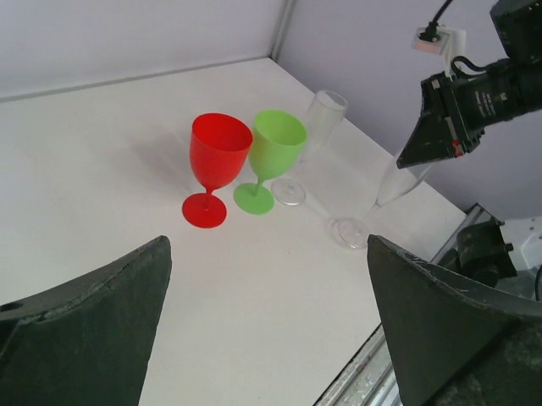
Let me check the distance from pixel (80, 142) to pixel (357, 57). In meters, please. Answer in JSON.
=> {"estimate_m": 0.690}
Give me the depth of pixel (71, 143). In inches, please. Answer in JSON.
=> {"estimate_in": 22.4}
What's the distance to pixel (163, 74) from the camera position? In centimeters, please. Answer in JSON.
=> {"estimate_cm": 80.9}
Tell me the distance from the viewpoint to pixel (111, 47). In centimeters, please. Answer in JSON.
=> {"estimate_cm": 68.1}
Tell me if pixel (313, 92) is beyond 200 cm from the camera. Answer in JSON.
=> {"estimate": false}
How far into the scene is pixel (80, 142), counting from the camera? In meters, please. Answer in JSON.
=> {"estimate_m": 0.575}
